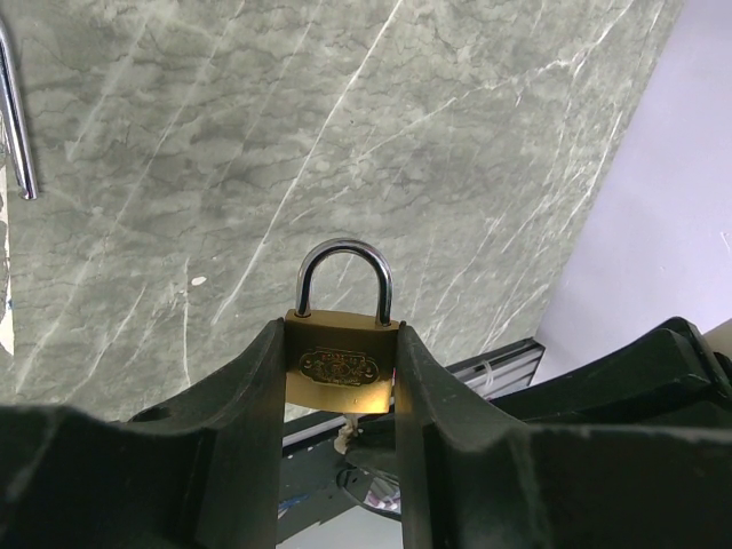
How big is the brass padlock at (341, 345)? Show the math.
Real size ≈ 5.8 cm
Endpoints: (341, 239), (341, 412)
Apparent size = 412 − 239 = 173 px
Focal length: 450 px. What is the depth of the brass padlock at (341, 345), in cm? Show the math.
Distance = focal length × real size / apparent size = 450 × 5.8 / 173 = 15.1 cm
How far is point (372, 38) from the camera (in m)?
0.253
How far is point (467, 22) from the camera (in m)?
0.295
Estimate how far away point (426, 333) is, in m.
0.441
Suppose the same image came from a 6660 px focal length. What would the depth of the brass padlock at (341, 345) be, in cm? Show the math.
Distance = focal length × real size / apparent size = 6660 × 5.8 / 173 = 223.3 cm
